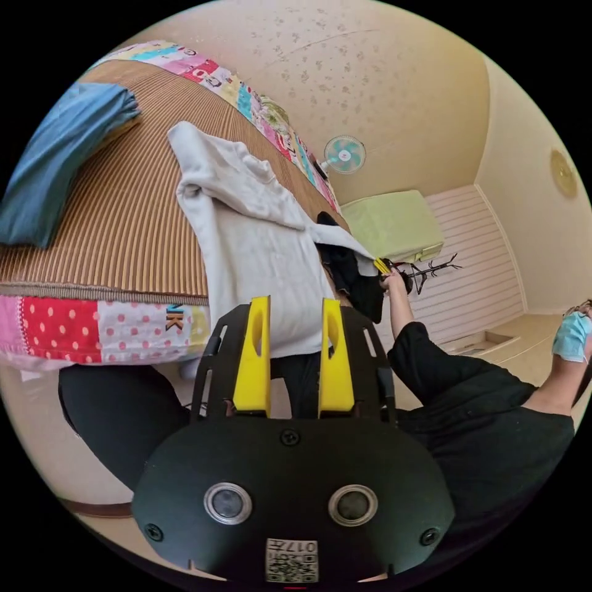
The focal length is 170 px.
Going by depth from the camera, is the surface at (290, 341) the nearer one relative to the surface at (402, 224)?
Yes

I want to know how far the surface at (198, 218) is from the camera. I need it in inches. A rough figure will do.
9

Estimate, in the real 3D scene, the distance from the surface at (198, 218) to the surface at (402, 224). I need it in inches. A rough figure will do.
91

From the camera's point of view, which is nearer: the surface at (420, 277) or the surface at (198, 349)?
surface at (198, 349)

When you look at this photo, can you tell me which of the two, the surface at (290, 289) or the surface at (257, 152), is positioned farther away from the camera that took it?
surface at (257, 152)

